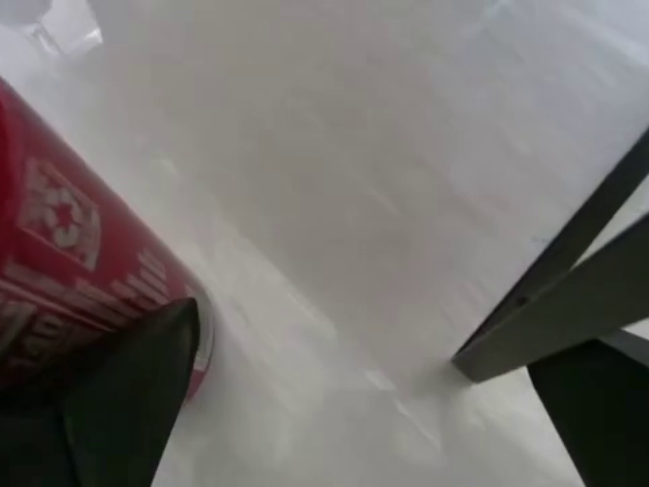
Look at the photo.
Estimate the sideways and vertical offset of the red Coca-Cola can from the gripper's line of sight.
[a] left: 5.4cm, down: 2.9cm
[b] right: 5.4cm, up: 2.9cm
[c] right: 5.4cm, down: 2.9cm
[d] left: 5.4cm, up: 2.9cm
d

